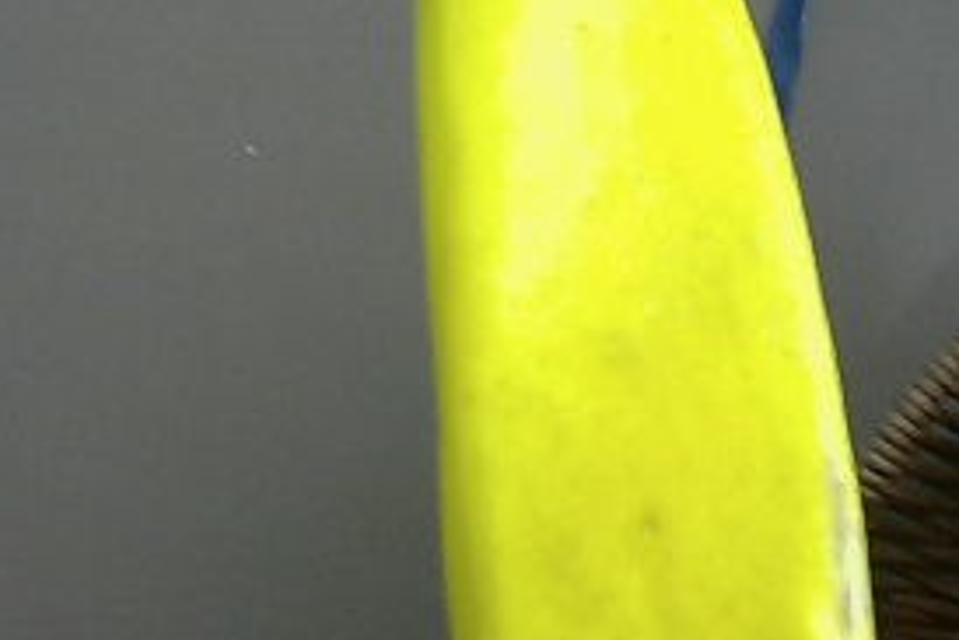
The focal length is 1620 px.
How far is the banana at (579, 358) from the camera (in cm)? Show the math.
True size ≈ 3.6 cm
Endpoints: (435, 371), (829, 338)
Apparent size = √((829 - 435)² + (371 - 338)²) = 395 px
Depth = focal length · true size / apparent size = 1620 · 3.6 / 395 = 14.8 cm
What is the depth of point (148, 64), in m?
0.457
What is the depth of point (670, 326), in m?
0.140
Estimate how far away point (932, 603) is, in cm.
35.1
